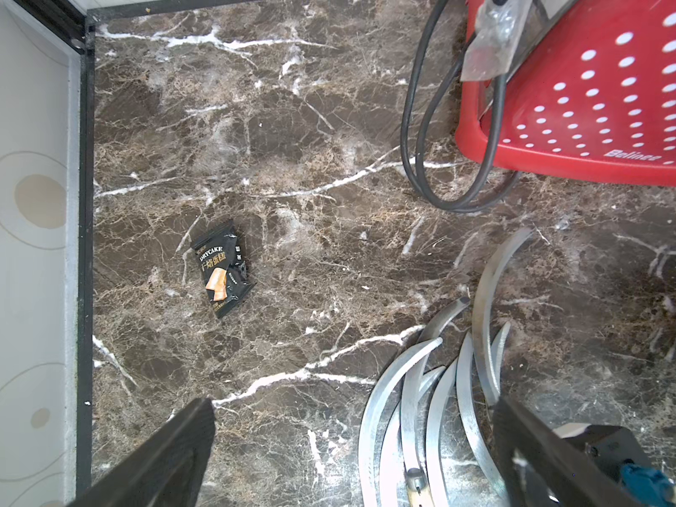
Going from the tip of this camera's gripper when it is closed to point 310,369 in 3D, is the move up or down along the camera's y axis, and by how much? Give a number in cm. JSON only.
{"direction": "down", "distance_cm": 5.8}

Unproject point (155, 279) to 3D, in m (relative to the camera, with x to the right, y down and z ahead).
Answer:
(-0.192, 0.026, 0.312)

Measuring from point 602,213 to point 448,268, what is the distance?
165 millimetres

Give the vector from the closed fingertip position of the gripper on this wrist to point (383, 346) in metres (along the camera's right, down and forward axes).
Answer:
(0.040, 0.037, 0.187)

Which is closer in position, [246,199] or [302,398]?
[302,398]

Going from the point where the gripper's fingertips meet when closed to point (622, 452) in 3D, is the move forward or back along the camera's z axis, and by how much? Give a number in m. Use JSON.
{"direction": "forward", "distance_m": 0.053}

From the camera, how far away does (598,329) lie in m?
0.263

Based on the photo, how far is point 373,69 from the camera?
313 millimetres

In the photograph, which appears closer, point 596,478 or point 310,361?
point 596,478

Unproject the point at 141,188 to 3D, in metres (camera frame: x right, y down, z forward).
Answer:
(-0.214, -0.067, 0.325)

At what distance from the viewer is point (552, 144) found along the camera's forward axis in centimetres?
23.4

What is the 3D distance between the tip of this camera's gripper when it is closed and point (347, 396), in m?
0.202

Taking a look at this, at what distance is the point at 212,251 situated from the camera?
0.287m

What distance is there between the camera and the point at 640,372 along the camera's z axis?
255 mm

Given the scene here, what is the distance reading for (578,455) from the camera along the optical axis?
0.068m

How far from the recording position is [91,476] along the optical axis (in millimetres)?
300

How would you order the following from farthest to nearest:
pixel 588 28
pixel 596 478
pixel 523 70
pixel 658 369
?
1. pixel 658 369
2. pixel 523 70
3. pixel 588 28
4. pixel 596 478

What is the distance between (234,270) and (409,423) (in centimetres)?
21.6

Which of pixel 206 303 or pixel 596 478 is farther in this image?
pixel 206 303

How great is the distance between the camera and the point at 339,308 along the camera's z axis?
0.290m

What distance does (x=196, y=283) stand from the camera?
1.009ft

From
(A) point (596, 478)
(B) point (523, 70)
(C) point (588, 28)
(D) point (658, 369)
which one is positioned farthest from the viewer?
(D) point (658, 369)

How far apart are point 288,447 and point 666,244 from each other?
42.0 cm

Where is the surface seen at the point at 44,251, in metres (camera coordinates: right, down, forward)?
(-0.337, -0.002, 0.348)

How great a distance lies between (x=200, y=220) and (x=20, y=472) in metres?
0.296

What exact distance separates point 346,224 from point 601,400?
0.293 metres

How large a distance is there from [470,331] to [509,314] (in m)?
0.042
